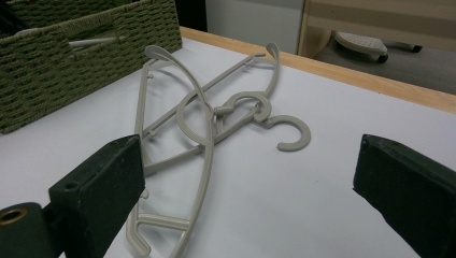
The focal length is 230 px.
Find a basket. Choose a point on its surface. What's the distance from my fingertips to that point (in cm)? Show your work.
Where the fingertips would meet: pixel (246, 142), depth ≈ 11.2 cm
Basket: pixel (53, 72), depth ≈ 36.5 cm
Ahead = object depth − fingertip depth = 36.5 − 11.2 = 25.3 cm
Right of the fingertips ≈ -28.3 cm
Down from the fingertips ≈ -9.5 cm
Total distance = √(ahead² + right² + down²) = √(25.3² + (-28.3)² + (-9.5)²) = 39.1 cm
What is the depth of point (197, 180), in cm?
27.2
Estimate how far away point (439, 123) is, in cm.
31.8
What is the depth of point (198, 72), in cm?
45.7
